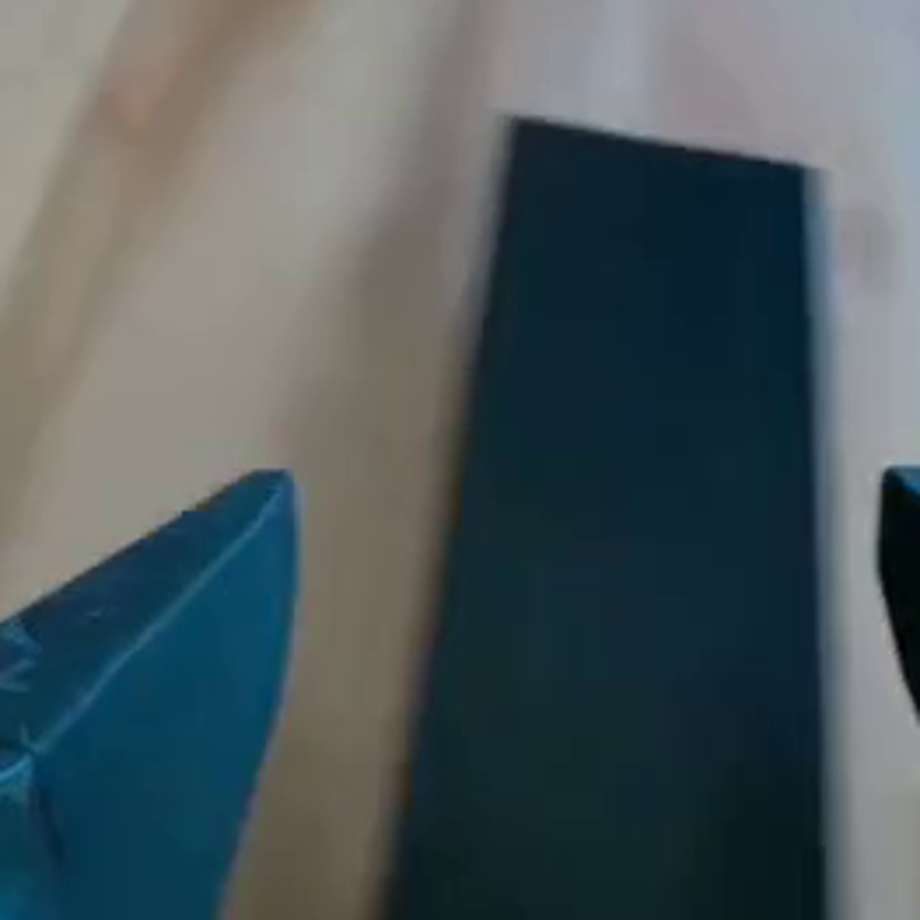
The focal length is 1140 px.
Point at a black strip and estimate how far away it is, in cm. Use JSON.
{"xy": [610, 837], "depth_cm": 12.9}
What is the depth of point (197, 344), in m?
0.16
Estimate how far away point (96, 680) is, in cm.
6.4
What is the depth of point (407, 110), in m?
0.19
